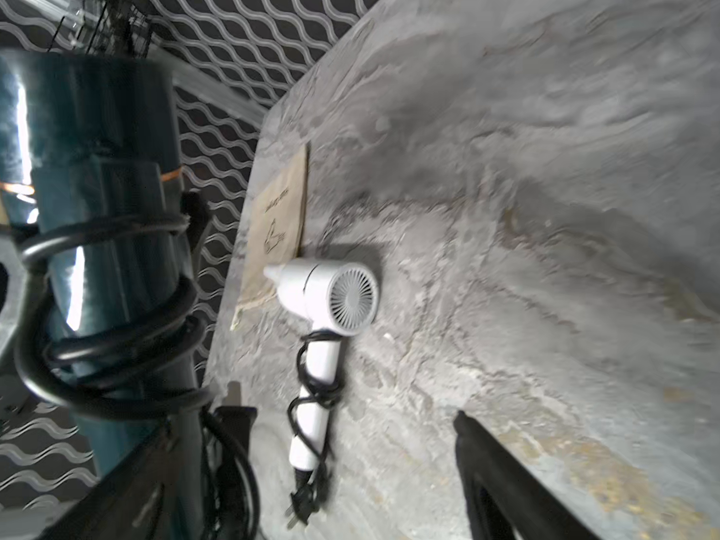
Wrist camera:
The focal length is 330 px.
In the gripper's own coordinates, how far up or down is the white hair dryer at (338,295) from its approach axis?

down: 3.6 in

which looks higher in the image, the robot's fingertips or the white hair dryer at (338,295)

the white hair dryer at (338,295)

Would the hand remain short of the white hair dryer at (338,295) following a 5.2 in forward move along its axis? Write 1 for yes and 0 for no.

1

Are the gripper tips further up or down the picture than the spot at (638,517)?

up

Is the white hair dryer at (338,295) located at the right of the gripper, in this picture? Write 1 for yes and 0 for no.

1

